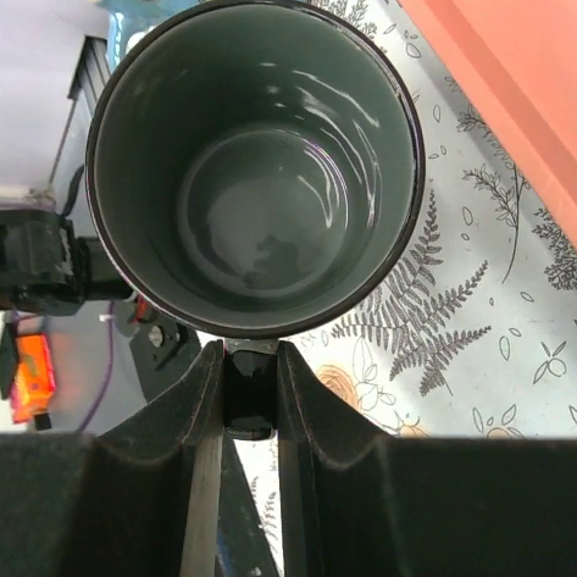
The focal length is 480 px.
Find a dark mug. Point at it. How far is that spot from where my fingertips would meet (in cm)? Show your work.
Where the fingertips would meet: pixel (252, 351), depth ≈ 14.9 cm
Dark mug: pixel (254, 156), depth ≈ 15.6 cm
Forward = object depth - fingertip depth = 15.6 - 14.9 = 0.7 cm
Right of the fingertips ≈ 0.1 cm
Down from the fingertips ≈ -6.2 cm
Distance = sqrt(forward^2 + right^2 + down^2) = sqrt(0.7^2 + 0.1^2 + (-6.2)^2) = 6.2 cm
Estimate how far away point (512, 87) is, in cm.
18.0
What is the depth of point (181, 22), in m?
0.124
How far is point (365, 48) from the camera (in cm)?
12.2
